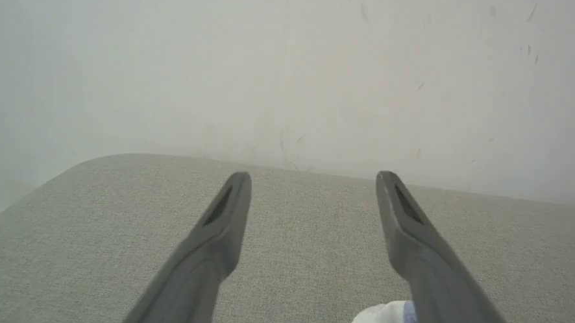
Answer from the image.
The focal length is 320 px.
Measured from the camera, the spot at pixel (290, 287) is 278 mm away.
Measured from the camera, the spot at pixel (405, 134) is 575 mm away.
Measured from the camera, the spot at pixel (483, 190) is 608 mm away.
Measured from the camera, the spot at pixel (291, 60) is 540 mm away.
